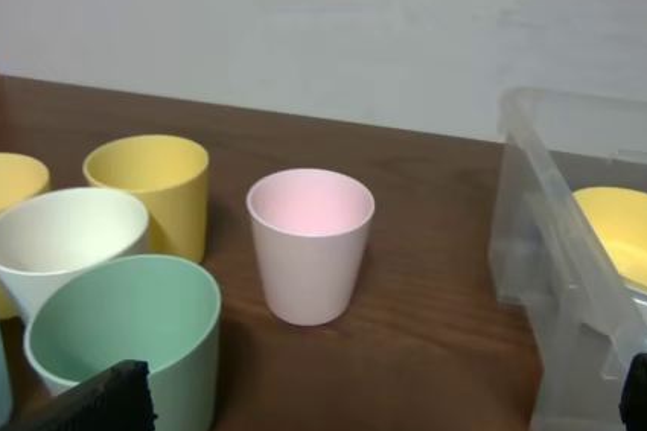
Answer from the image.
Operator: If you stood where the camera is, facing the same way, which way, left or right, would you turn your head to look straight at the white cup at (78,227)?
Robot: left
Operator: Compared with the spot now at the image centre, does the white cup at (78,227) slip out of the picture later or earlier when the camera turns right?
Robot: earlier
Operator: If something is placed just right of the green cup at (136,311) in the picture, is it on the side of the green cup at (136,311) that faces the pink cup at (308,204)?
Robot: yes
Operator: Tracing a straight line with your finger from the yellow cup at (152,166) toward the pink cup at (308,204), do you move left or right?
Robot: right
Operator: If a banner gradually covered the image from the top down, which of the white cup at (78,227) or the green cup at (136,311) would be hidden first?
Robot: the white cup
